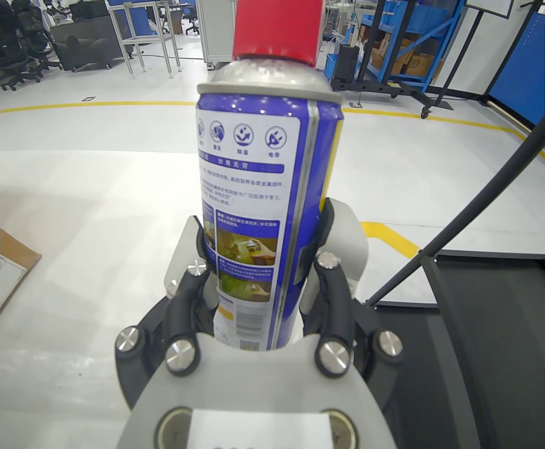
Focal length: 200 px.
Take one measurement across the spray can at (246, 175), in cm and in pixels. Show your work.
Physical size ≈ 5.4 cm
Edge pixels: (200, 175), (329, 175)
Size in pixels = 329 − 200 = 129 px
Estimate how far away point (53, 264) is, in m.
0.211
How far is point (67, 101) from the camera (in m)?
2.205
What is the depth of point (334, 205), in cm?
9.8
